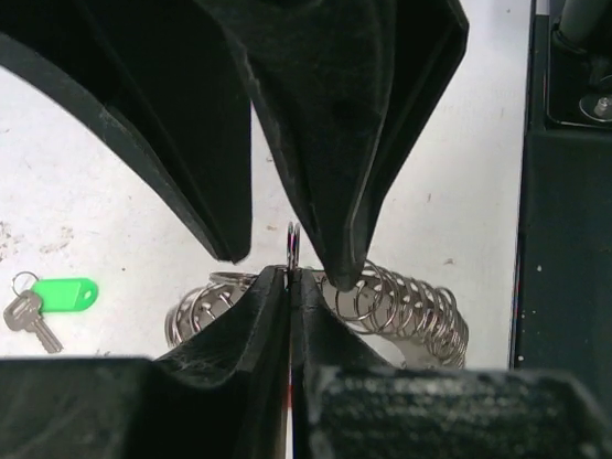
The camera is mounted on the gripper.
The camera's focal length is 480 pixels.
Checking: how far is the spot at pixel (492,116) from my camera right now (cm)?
35.4 cm or so.

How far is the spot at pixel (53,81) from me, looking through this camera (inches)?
I'd say 3.4 in.

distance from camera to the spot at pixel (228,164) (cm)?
Approximately 13.5 cm.

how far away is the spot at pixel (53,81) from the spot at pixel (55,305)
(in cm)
Just about 25.9 cm.

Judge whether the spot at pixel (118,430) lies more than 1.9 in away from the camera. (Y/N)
N

